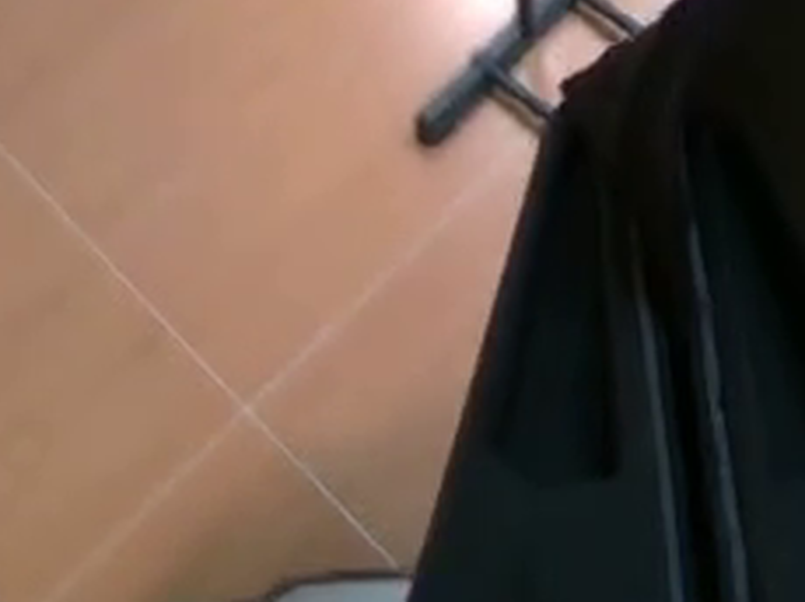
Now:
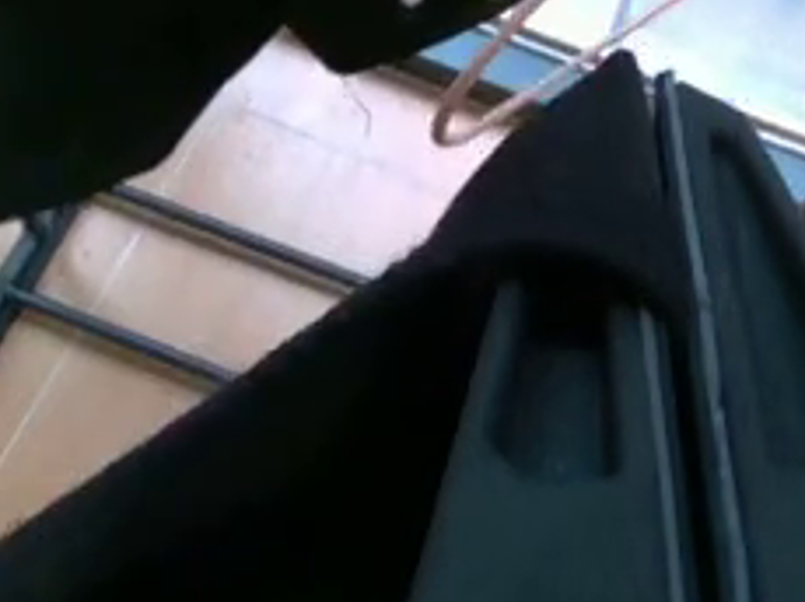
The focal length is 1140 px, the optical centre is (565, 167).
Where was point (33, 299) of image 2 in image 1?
[506, 80]
